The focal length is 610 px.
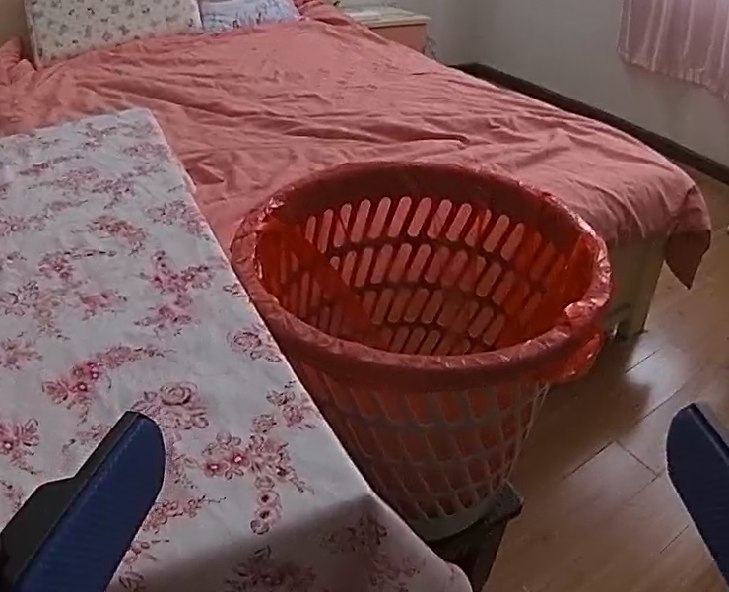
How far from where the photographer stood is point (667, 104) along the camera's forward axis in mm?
2359

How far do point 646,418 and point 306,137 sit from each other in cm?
96.0

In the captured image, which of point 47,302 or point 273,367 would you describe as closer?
point 273,367

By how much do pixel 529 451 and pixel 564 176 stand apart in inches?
21.22

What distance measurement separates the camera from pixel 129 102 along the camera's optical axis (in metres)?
1.488

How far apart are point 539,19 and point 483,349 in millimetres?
2736

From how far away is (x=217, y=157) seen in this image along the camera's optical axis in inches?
44.81

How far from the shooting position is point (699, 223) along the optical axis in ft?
3.916

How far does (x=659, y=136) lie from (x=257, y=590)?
2.731m

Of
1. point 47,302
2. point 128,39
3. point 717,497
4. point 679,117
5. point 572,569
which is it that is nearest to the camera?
point 717,497

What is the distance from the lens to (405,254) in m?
0.583

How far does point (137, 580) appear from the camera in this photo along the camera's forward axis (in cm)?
21.2

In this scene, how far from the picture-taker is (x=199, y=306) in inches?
13.97

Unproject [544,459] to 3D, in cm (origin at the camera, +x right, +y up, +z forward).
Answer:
(34.5, -32.5, 112.9)

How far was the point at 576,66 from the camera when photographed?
2704 mm

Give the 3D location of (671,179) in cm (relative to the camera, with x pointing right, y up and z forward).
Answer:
(65.2, 24.1, 116.4)

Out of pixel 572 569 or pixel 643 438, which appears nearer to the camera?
pixel 572 569

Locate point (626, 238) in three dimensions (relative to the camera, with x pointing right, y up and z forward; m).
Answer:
(0.505, 0.106, 1.101)

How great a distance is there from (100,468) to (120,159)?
0.507 meters

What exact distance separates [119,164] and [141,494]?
1.605ft

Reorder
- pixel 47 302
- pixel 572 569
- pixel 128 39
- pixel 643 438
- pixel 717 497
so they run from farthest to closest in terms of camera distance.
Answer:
pixel 128 39, pixel 643 438, pixel 572 569, pixel 47 302, pixel 717 497

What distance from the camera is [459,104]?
144.2 centimetres

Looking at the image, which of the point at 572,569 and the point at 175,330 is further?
the point at 572,569
